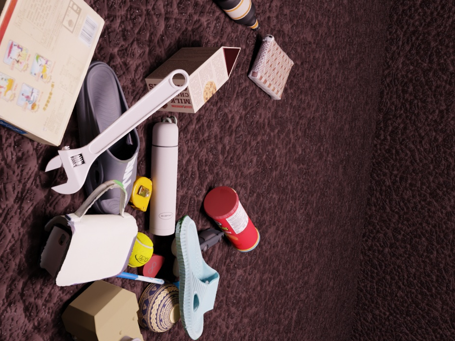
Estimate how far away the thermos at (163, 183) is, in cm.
89.8
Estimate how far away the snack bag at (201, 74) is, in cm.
89.9
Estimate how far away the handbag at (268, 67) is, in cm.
124.1
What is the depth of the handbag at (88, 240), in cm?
72.5
